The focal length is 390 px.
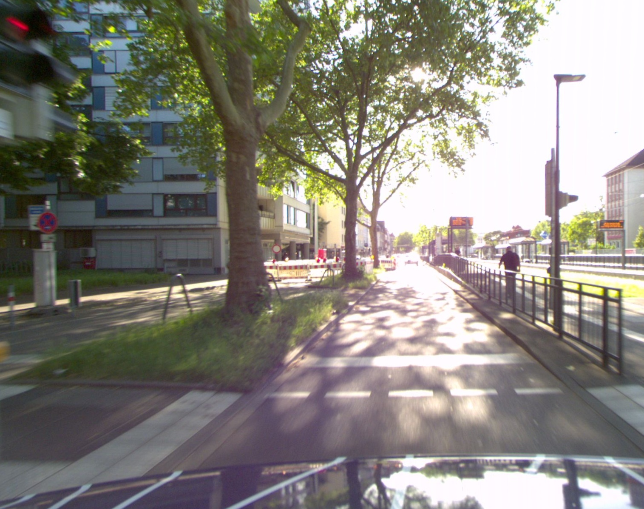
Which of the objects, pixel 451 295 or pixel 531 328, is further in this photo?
pixel 451 295

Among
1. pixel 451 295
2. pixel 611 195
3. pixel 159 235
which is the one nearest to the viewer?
pixel 451 295

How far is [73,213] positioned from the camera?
35195mm

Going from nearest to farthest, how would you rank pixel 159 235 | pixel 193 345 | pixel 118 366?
pixel 118 366 < pixel 193 345 < pixel 159 235

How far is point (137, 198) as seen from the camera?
34067 mm

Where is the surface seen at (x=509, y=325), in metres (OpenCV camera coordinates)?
(3.89, 1.49, 7.33)

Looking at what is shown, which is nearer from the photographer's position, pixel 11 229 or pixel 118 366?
pixel 118 366

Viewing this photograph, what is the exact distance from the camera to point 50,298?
1374cm

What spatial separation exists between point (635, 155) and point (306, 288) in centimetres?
7573

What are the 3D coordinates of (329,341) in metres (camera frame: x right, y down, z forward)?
(0.22, 1.75, 7.91)

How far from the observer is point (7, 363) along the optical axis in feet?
24.5

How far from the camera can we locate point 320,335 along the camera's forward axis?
7.99 metres

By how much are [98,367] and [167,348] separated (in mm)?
896

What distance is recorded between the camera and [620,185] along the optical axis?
62.6m

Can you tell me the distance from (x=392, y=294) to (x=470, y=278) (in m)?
3.33

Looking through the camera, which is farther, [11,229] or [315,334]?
[11,229]

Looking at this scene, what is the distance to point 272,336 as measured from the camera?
666cm

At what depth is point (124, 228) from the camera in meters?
34.0

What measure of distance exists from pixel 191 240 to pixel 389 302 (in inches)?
898

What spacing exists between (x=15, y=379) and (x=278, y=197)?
2638 cm

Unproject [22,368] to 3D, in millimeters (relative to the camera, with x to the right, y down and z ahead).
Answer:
(-4331, 1728, 7002)

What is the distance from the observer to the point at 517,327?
7.15 meters

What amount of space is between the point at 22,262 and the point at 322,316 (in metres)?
35.1
